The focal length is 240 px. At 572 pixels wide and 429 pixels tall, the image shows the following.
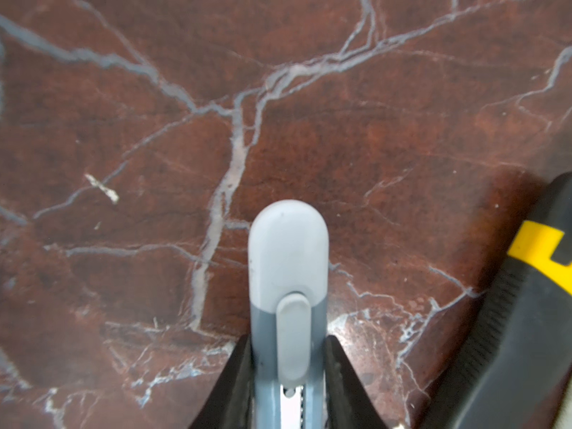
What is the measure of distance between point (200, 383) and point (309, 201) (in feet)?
0.27

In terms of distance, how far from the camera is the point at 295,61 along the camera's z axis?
7.8 cm

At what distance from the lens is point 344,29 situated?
3.05 inches

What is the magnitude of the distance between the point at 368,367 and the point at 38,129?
14.6 centimetres

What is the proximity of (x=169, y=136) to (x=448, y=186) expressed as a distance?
10.3 centimetres

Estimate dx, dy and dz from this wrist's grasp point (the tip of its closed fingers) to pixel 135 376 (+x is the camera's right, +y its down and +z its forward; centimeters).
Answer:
(-6.2, 1.0, 0.1)

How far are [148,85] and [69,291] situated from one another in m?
0.07

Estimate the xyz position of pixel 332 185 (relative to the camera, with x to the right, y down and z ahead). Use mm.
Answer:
(17, -10, 87)

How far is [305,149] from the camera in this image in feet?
0.28

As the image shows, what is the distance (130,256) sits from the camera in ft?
0.29

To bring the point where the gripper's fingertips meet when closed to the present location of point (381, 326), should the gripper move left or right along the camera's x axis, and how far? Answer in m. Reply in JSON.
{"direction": "right", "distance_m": 0.038}

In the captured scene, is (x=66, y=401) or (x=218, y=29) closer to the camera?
(x=218, y=29)

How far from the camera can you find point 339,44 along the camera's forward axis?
78 millimetres

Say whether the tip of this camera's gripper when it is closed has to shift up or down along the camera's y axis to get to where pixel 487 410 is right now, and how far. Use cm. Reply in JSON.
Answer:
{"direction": "down", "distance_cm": 2.5}

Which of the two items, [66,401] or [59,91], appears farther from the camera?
[66,401]

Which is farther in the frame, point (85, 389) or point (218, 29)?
point (85, 389)

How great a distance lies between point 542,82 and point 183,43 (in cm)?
12.6

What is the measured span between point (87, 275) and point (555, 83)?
0.598ft

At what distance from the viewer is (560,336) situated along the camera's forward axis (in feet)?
0.28

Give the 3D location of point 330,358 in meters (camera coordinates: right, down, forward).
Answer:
(0.015, 0.045, 0.080)

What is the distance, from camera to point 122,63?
7.5 centimetres

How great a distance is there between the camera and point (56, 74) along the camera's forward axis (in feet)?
0.24

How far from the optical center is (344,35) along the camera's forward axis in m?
0.08

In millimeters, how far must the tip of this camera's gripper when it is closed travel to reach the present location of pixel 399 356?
49

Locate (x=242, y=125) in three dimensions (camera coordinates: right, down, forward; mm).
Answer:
(-15, -28, 81)
